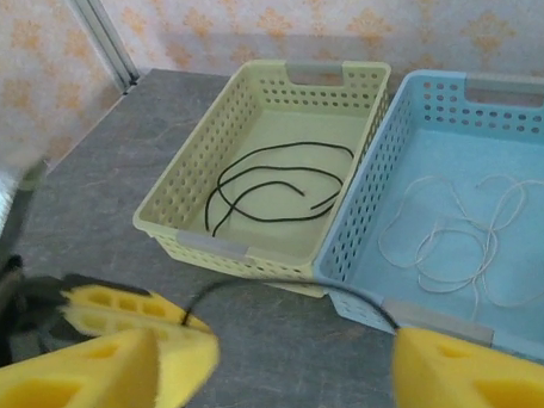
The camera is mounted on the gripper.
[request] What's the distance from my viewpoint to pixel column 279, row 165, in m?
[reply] 0.604 meters
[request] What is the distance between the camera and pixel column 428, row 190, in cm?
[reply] 51.6 centimeters
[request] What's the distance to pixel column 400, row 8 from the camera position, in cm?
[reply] 54.7 centimeters
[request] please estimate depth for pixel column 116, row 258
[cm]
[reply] 57.9 centimeters
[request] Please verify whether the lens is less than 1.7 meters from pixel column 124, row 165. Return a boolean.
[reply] true
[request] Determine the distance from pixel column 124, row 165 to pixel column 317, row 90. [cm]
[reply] 30.7 centimeters
